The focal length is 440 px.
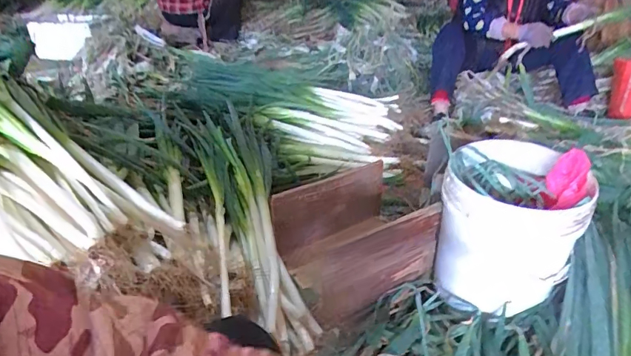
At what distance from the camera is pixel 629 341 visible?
0.790m

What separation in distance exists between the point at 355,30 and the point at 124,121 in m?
1.733

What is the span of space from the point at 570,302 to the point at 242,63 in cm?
215.7

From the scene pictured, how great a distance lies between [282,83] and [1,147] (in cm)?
107.6

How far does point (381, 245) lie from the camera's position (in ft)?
3.302

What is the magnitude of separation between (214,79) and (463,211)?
1.104 meters

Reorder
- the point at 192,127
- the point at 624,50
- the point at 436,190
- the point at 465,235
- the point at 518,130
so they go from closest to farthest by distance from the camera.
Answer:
the point at 465,235 → the point at 436,190 → the point at 192,127 → the point at 518,130 → the point at 624,50

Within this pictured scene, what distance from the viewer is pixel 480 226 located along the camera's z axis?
3.025 ft

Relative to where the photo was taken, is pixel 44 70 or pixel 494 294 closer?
pixel 494 294

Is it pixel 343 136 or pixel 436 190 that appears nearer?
pixel 436 190

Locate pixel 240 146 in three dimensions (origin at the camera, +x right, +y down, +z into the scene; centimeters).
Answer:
(-20.4, -8.5, 120.4)

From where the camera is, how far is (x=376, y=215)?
1322 mm

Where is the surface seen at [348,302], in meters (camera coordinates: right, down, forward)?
(0.075, 0.281, 1.004)

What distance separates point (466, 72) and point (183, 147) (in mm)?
1354

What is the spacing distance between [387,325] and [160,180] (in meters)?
0.615

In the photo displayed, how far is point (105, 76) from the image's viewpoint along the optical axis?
2.161m

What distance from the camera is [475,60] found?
6.699 feet

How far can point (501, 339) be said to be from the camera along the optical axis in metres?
0.936

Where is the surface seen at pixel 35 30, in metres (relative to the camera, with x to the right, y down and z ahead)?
(-1.473, -0.774, 2.338)

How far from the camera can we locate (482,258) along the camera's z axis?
0.962m

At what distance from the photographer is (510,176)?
103.7 centimetres

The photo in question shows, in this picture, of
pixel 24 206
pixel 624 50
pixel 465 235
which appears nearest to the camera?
pixel 24 206

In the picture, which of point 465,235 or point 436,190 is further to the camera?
point 436,190
